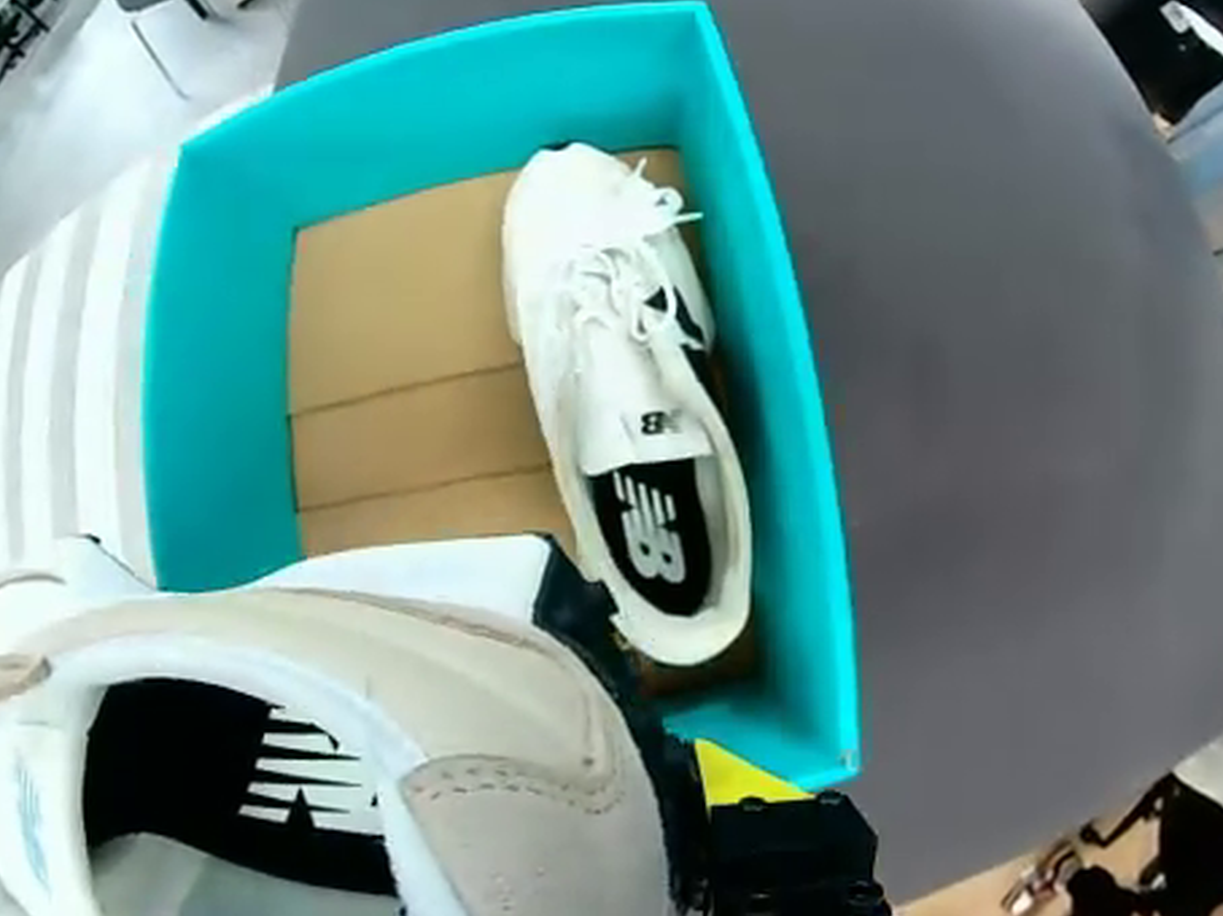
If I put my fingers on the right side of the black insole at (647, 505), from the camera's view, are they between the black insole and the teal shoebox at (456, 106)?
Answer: no
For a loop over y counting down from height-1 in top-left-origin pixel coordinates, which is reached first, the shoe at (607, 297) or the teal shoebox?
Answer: the shoe
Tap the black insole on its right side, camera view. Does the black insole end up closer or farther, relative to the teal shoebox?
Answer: closer
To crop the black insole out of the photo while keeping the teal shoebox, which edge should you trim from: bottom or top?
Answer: bottom
